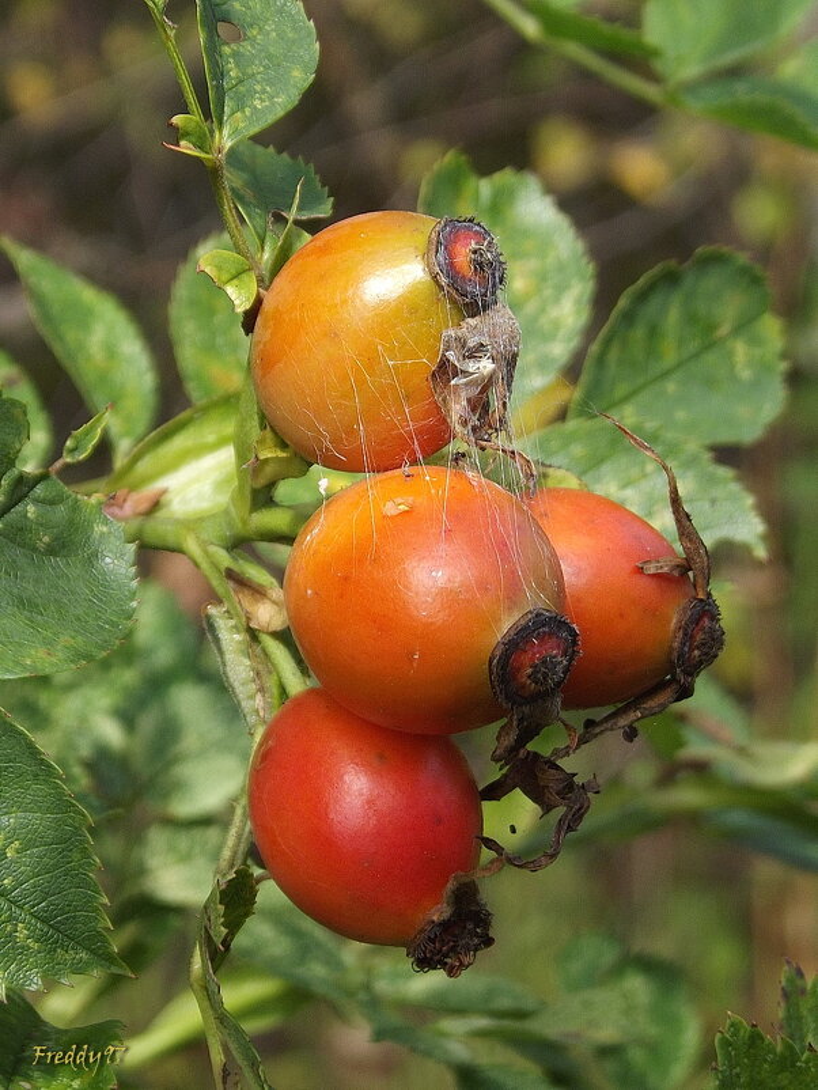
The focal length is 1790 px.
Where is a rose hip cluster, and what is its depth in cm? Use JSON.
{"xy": [434, 587], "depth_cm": 9.8}
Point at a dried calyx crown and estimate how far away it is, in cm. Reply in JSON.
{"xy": [466, 262], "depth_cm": 10.4}
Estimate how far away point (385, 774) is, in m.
0.103
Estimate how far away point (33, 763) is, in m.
0.108
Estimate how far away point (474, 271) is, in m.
0.104
